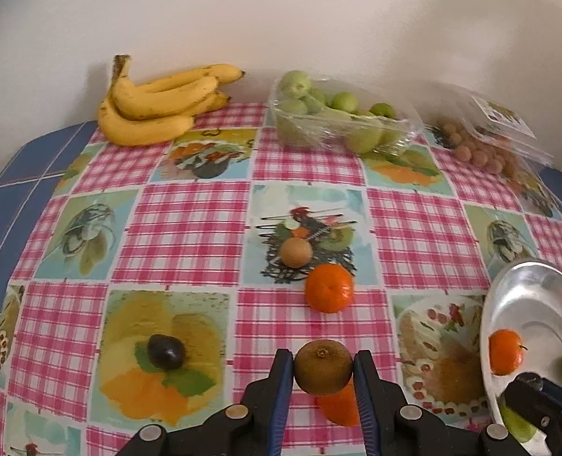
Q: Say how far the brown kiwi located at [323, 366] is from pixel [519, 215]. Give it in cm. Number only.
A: 37.8
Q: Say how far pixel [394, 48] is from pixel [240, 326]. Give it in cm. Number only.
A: 43.3
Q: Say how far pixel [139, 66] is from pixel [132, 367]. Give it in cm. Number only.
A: 43.7
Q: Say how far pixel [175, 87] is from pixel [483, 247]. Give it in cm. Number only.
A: 44.8
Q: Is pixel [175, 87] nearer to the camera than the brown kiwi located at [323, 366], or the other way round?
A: brown kiwi located at [323, 366]
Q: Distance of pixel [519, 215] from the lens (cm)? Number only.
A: 30.2
